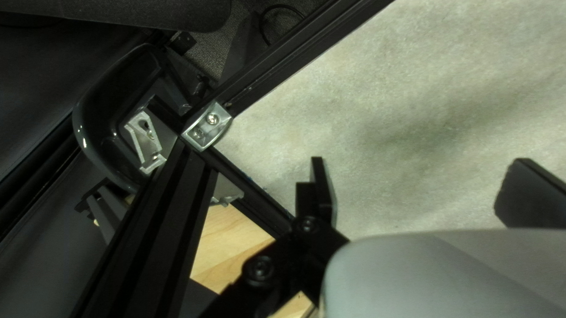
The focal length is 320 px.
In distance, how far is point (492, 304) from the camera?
6.3 centimetres

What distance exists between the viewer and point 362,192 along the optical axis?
27.8 cm

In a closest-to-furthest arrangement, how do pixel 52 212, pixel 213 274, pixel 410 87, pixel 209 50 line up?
pixel 410 87 < pixel 213 274 < pixel 52 212 < pixel 209 50

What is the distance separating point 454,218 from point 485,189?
0.135 ft

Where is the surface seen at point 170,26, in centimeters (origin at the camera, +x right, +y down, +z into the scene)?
(-12.8, -15.1, 35.7)

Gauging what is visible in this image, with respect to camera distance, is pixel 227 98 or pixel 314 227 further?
pixel 227 98

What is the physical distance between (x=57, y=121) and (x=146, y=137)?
1.614 feet

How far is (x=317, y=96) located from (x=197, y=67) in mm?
1030

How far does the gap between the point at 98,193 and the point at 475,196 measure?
1.085 feet

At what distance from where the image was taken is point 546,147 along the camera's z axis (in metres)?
0.25

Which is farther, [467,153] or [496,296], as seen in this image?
[467,153]

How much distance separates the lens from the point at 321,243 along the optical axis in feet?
0.32

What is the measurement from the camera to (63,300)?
0.43 meters

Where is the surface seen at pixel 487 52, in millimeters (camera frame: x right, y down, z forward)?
(131, -69, 202)

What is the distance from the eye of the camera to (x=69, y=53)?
0.69 metres

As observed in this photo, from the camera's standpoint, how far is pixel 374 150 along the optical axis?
0.821ft

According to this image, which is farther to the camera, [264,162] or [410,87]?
[264,162]

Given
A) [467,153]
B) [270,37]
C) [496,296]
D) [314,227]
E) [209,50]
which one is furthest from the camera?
[209,50]

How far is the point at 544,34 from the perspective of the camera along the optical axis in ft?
0.64

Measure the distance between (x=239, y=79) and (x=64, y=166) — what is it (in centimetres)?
49.0

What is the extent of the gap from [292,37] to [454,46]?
10.3cm

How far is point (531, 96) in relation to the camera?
0.728 feet

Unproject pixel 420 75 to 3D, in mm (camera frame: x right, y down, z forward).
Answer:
(92, -57, 212)
